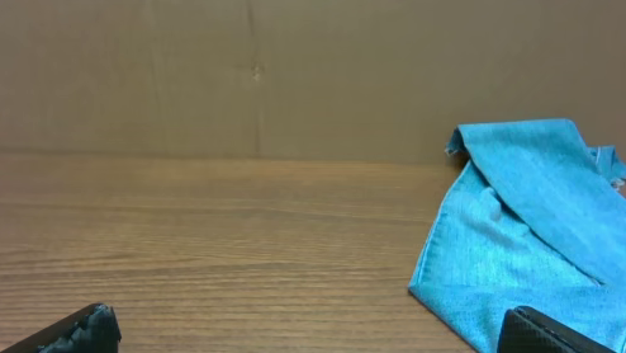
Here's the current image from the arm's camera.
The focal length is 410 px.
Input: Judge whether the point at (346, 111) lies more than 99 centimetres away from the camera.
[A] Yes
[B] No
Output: [B] No
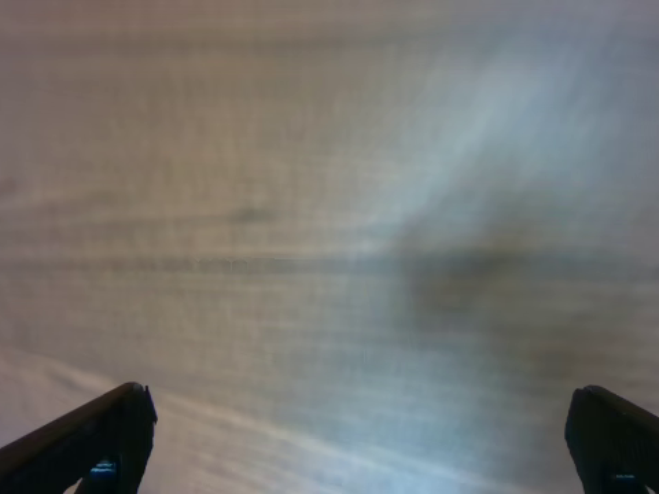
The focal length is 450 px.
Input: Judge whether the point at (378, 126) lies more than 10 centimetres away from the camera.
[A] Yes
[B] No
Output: [A] Yes
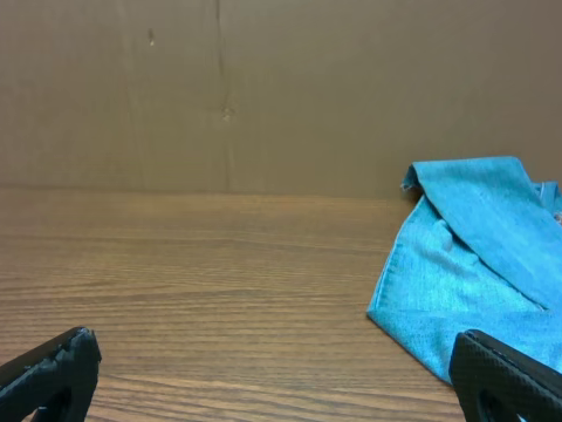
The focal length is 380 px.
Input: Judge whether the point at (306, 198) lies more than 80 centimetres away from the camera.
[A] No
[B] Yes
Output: [A] No
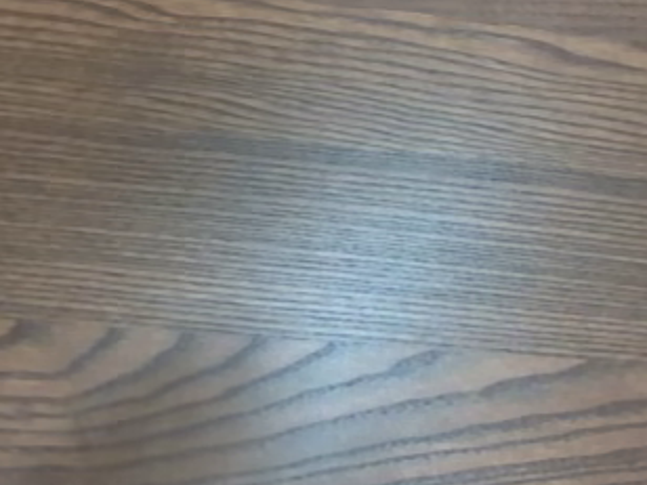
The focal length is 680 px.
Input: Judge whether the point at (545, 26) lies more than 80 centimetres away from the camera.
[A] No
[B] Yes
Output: [A] No
